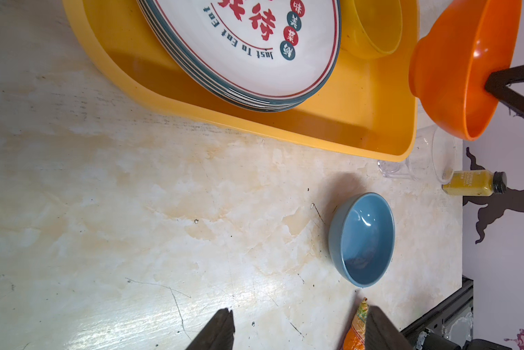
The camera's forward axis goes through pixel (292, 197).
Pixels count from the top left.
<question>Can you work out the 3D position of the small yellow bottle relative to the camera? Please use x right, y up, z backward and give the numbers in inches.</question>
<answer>(14.9, 0.5, -19.6)</answer>
